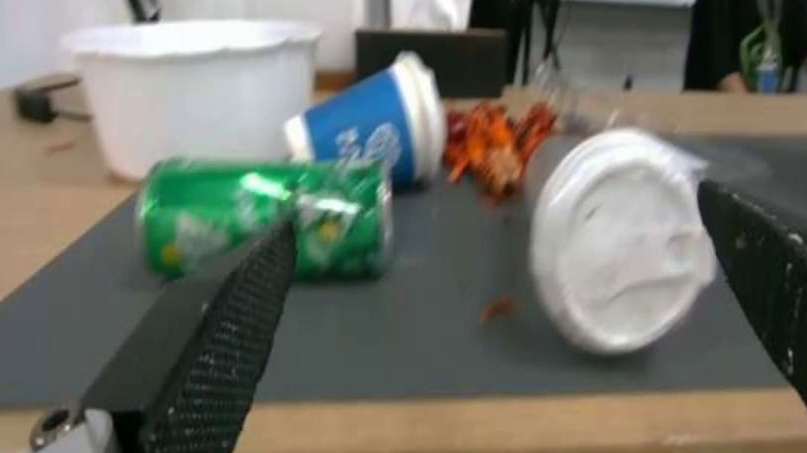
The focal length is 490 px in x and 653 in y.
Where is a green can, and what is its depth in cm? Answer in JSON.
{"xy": [199, 206], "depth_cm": 27.6}
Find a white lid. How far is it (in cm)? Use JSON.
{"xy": [621, 246], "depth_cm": 23.3}
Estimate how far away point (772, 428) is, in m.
0.21
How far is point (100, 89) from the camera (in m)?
0.39
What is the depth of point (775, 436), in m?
0.21
